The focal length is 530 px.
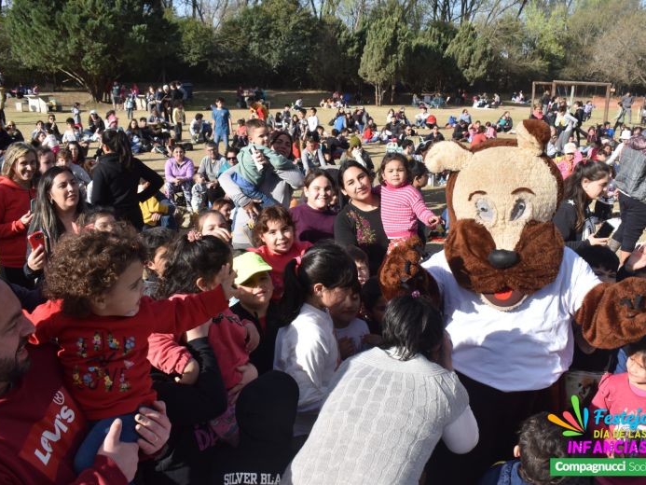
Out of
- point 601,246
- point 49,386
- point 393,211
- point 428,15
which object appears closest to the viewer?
point 49,386

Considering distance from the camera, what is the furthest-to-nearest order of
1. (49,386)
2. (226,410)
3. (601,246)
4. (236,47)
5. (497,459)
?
1. (236,47)
2. (601,246)
3. (497,459)
4. (226,410)
5. (49,386)

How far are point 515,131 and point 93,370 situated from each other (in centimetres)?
205

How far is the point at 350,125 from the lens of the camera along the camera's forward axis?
2221cm

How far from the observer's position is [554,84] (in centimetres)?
2090

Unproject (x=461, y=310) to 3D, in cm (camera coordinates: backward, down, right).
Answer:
(-249, 32, 66)

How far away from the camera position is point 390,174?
405 cm

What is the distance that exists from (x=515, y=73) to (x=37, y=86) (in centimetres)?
3523

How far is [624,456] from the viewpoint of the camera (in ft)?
7.97

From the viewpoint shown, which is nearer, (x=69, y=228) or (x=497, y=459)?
(x=497, y=459)

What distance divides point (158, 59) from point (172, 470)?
35.8 meters

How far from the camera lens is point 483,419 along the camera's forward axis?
2483 millimetres

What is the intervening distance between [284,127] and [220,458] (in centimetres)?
1850

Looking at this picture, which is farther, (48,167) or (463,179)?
(48,167)

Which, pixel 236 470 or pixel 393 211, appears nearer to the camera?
pixel 236 470

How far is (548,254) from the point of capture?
2293 millimetres

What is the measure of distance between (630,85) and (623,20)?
7771 millimetres

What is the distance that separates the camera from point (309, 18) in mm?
37417

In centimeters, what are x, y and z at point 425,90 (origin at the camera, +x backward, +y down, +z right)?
(-4079, -1176, 792)

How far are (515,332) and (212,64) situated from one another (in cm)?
3700

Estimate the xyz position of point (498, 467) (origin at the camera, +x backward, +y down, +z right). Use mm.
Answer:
(-2247, 961, 748)

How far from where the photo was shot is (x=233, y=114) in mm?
27427

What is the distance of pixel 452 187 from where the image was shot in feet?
8.50
